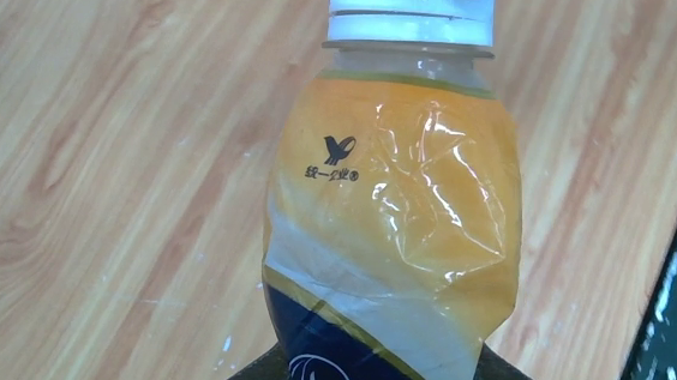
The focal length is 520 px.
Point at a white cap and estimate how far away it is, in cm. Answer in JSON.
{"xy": [420, 4], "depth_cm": 8.3}
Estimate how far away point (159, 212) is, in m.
0.311
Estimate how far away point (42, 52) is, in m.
0.331
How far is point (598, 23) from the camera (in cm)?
34.6
